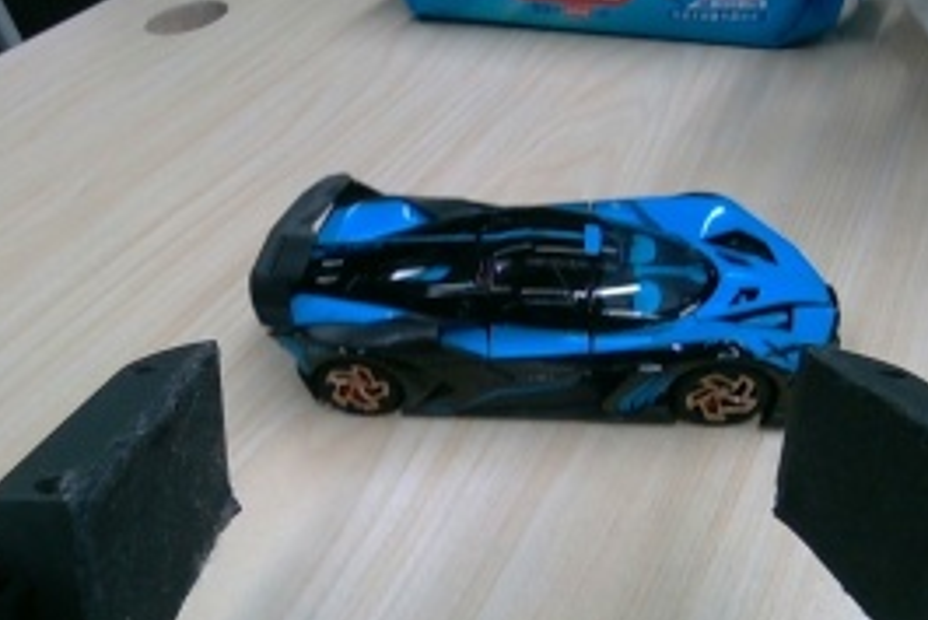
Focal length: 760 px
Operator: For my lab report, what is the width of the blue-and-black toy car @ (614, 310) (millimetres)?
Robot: 56 millimetres
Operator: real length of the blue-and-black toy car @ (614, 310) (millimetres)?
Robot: 149 millimetres
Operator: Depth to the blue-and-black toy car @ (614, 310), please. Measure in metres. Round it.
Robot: 0.19 metres
